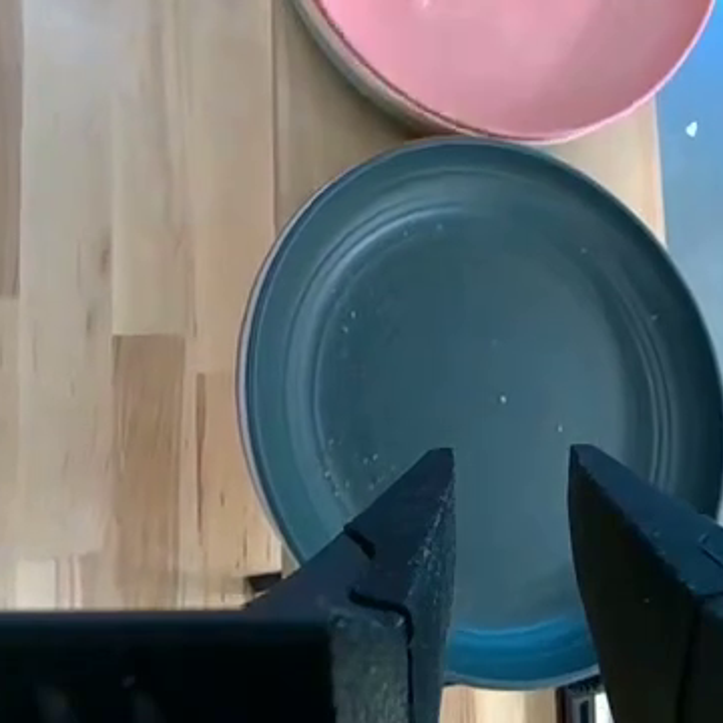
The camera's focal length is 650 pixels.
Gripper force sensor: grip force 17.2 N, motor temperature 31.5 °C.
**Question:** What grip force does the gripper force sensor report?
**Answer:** The sensor reports a grip force of 17.2 N.

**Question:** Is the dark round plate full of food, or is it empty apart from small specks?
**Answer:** The plate is empty apart from some small specks.

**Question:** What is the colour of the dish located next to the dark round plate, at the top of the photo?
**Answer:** Pink

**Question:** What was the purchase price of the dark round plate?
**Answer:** The purchase price of the plate cannot be determined from the photo.

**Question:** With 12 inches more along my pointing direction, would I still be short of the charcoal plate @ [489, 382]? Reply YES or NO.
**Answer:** NO

